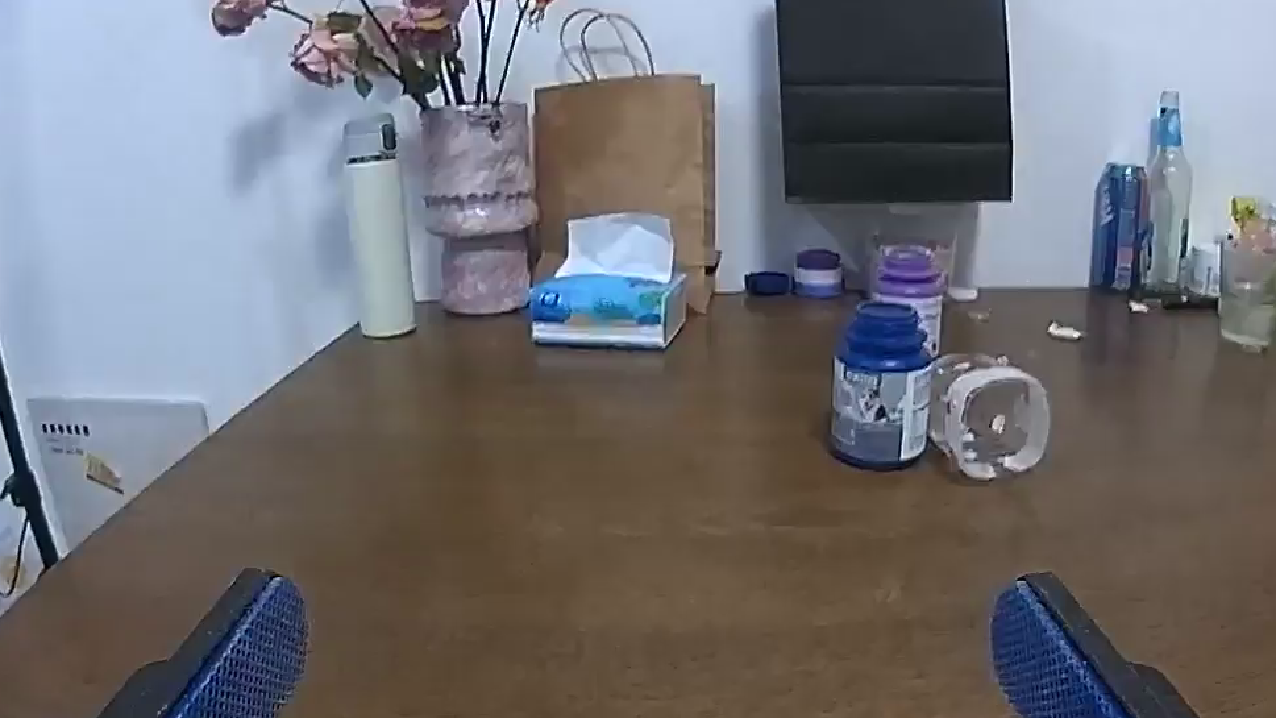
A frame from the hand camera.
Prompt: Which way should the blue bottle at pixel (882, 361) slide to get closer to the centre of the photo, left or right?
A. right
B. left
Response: B

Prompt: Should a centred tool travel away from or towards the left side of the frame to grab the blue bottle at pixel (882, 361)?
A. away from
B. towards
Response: A

